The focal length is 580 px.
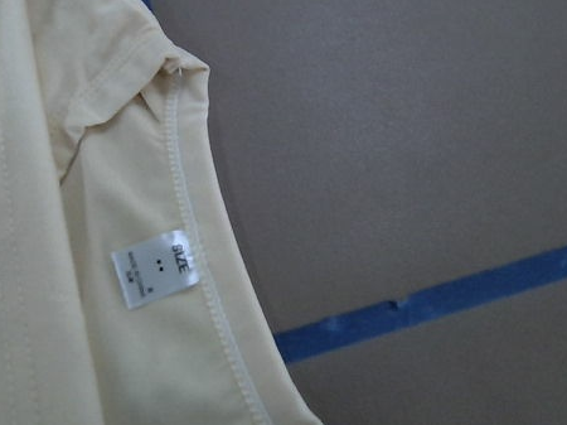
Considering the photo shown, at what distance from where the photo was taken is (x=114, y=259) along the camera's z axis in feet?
0.642

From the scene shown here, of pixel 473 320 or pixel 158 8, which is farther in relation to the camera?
pixel 158 8

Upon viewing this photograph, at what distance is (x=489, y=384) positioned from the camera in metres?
0.179

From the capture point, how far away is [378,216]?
204 mm

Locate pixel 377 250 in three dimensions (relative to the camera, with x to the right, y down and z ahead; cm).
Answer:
(3.1, 1.3, 19.9)

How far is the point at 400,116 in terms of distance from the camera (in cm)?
21.9

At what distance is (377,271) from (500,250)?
0.041 m

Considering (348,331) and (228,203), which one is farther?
(228,203)

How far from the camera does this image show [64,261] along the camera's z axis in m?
0.188

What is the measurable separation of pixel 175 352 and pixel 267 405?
0.034 m

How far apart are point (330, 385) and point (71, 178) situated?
0.391 feet

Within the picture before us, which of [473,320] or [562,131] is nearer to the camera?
[473,320]

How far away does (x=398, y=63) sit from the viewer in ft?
0.751

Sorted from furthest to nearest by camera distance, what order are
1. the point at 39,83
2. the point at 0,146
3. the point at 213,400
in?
the point at 39,83 > the point at 0,146 > the point at 213,400

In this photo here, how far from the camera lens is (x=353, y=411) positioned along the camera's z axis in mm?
177

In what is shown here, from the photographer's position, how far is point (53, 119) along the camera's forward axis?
0.221 m

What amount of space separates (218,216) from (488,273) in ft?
0.297

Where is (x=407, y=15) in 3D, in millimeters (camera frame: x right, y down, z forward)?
(50, -80, 238)

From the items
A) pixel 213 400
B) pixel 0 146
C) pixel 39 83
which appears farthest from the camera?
pixel 39 83

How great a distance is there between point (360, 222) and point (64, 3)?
0.161 metres

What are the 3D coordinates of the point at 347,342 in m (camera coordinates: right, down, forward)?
(0.020, 0.041, 0.186)

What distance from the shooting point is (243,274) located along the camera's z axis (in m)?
0.189

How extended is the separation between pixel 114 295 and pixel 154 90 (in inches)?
3.20
